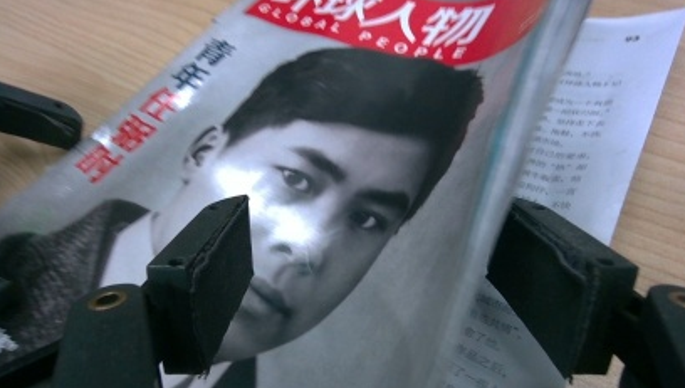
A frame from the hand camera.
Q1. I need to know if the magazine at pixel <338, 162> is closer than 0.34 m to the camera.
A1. yes

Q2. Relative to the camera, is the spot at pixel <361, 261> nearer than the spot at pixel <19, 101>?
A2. yes

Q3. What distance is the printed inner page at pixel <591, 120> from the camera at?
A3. 0.142 m

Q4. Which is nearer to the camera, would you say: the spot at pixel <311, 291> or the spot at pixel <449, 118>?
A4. the spot at pixel <311, 291>

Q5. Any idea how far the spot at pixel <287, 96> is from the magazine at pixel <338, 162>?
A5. 0.046 m

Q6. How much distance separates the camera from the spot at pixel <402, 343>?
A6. 0.094 m

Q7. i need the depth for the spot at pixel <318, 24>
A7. 0.189 m

